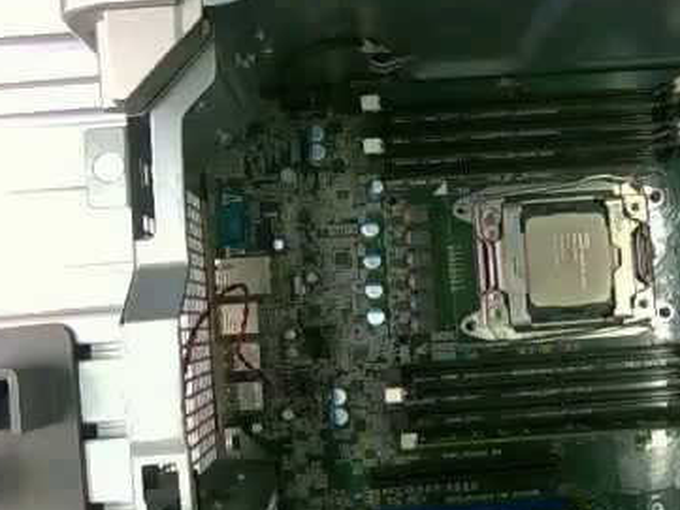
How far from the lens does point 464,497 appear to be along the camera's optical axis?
34.5 cm

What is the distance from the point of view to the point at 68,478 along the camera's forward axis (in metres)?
0.37

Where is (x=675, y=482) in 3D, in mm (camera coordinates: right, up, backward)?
(161, -109, -343)

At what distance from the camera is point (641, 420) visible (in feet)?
1.13

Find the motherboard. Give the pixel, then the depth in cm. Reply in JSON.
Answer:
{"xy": [345, 317], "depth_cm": 35.5}

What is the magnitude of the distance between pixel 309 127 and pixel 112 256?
11.9 centimetres

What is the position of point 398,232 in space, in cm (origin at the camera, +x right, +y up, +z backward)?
(2.8, 1.1, -35.6)

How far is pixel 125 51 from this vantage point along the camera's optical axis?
0.22 metres

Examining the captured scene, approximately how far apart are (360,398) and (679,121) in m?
0.20

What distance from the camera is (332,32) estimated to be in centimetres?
29.2

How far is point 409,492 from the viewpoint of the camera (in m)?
0.35

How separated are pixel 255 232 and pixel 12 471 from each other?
0.17 m

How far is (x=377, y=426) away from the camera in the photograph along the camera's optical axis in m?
0.35

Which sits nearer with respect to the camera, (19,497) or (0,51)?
(19,497)

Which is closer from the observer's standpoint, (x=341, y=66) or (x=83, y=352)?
(x=341, y=66)

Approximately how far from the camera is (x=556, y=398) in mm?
347

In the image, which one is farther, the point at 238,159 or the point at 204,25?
the point at 238,159
